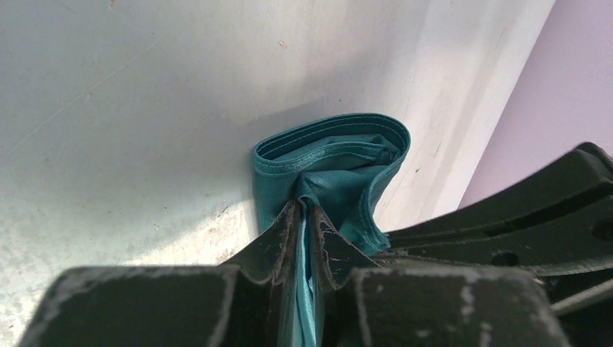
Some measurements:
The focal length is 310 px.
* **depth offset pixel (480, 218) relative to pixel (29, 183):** 0.062 m
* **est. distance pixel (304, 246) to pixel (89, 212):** 0.081 m
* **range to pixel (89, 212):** 0.092 m
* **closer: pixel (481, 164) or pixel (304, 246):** pixel (304, 246)
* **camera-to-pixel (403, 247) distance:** 0.145 m
